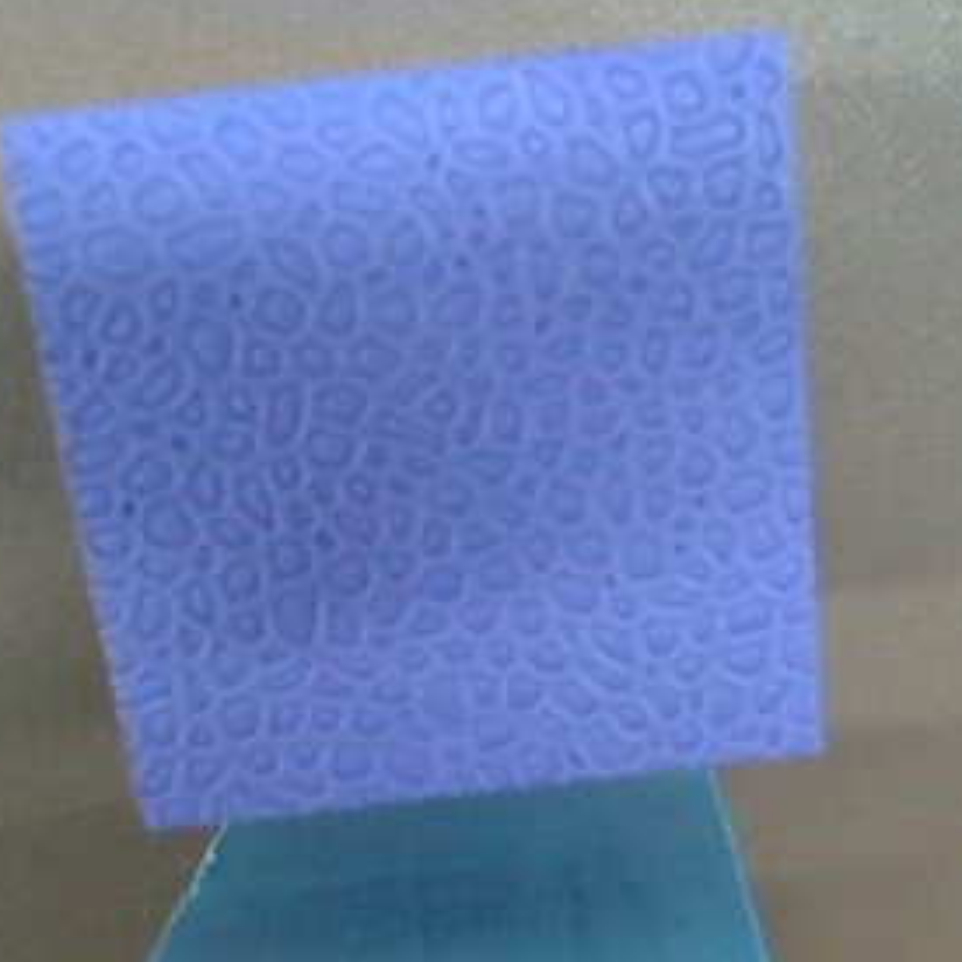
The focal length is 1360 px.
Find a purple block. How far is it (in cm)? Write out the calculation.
Location: (428, 355)
Edges: (67, 474), (801, 390)
Apparent size = √((801 − 67)² + (474 − 390)²) = 739 px
True size ≈ 5.9 cm
Depth = focal length × true size ÷ apparent size = 1360 × 5.9 ÷ 739 = 10.9 cm
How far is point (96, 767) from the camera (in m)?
0.180
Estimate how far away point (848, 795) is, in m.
0.187
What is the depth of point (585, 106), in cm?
9.9
